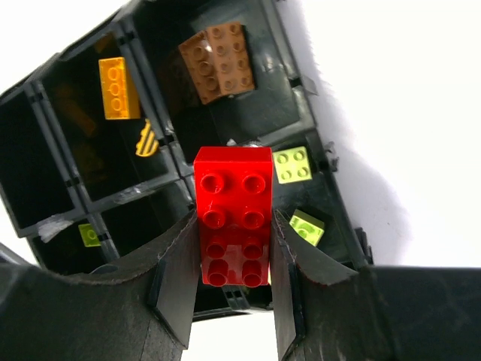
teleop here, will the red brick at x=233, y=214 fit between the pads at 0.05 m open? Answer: yes
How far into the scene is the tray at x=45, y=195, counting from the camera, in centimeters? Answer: The tray at x=45, y=195 sits about 37.2 cm away.
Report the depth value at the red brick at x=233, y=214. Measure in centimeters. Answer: The red brick at x=233, y=214 sits about 13.2 cm away.
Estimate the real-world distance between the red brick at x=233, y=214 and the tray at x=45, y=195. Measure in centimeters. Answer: Close to 34.6 cm.
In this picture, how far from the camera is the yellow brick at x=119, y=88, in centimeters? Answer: 31.6 cm from the camera.
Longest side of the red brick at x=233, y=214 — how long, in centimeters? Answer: 6.9 cm, roughly.
